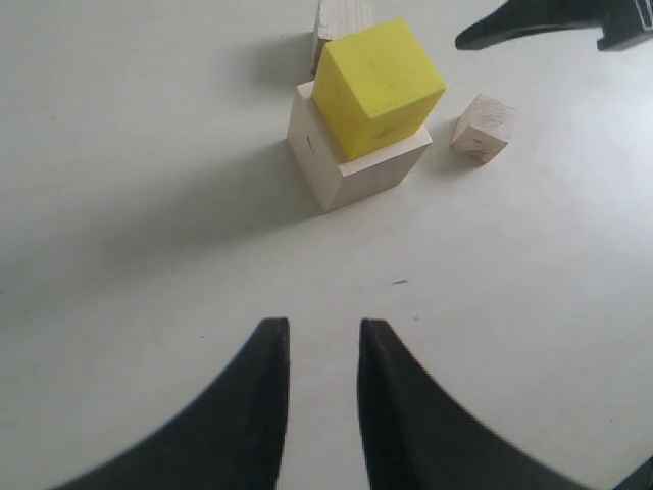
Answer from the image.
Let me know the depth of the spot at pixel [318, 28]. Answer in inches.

Around 17.2 in.

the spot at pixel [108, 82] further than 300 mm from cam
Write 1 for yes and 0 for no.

1

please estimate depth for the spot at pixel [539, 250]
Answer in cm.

45.2 cm from the camera.

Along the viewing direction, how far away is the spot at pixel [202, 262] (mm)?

400 mm from the camera.

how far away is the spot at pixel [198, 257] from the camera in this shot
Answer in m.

It's about 0.401 m away.

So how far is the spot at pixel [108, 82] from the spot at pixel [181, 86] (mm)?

61 mm

